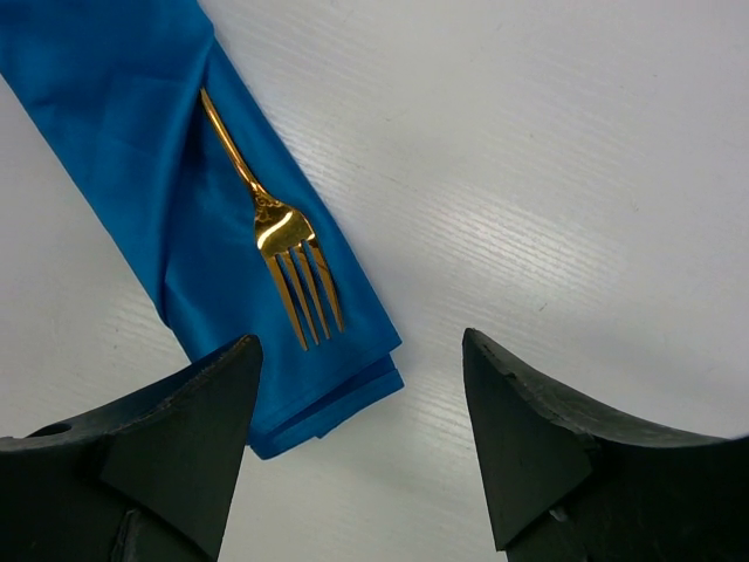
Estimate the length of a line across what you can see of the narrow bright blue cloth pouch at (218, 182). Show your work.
Real size ≈ 8.3 cm
Edge pixels: (119, 247), (280, 142)
Size in pixels = sqrt((280 - 119)^2 + (247 - 142)^2) = 192 px
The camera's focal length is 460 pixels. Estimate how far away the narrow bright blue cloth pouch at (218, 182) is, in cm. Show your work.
Distance = focal length * real size / size in pixels = 460 * 8.3 / 192 = 19.9 cm
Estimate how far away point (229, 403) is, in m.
0.117
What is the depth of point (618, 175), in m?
0.221
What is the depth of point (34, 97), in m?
0.191
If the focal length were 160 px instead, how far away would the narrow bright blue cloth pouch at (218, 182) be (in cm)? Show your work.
Distance = focal length * real size / size in pixels = 160 * 8.3 / 192 = 6.9 cm
